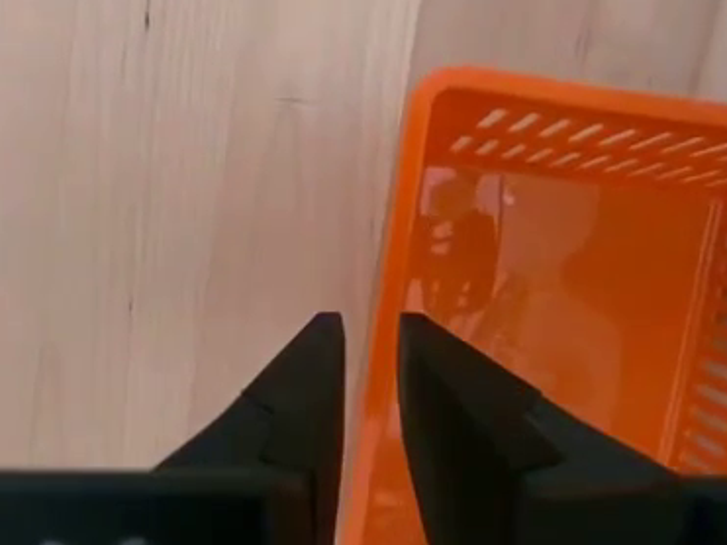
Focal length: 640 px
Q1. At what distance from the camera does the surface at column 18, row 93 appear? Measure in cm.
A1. about 16.4 centimeters

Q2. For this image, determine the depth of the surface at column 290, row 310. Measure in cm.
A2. about 18.1 centimeters

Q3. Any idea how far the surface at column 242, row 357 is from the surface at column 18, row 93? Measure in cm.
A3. about 9.6 centimeters

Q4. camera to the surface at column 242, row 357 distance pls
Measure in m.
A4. about 0.182 meters

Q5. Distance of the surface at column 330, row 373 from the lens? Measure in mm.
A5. about 85 millimeters

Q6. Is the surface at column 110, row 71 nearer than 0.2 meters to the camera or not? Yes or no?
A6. yes

